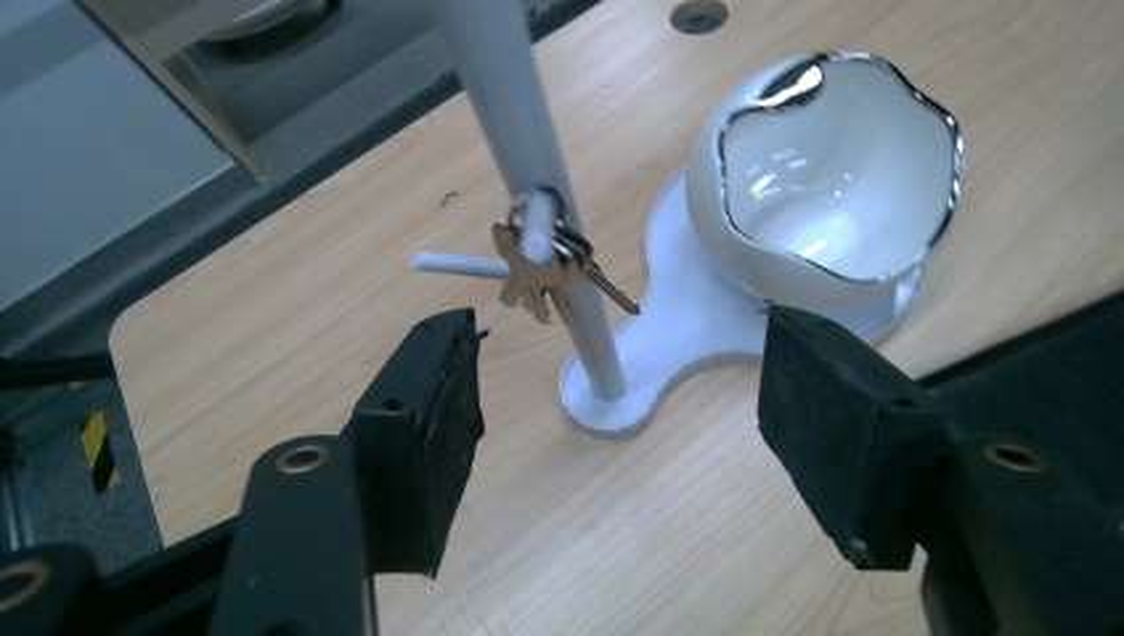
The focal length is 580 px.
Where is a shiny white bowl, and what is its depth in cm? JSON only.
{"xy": [825, 165], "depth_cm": 35.2}
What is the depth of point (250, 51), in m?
1.671
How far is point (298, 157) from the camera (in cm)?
141.2
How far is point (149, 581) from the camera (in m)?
0.062
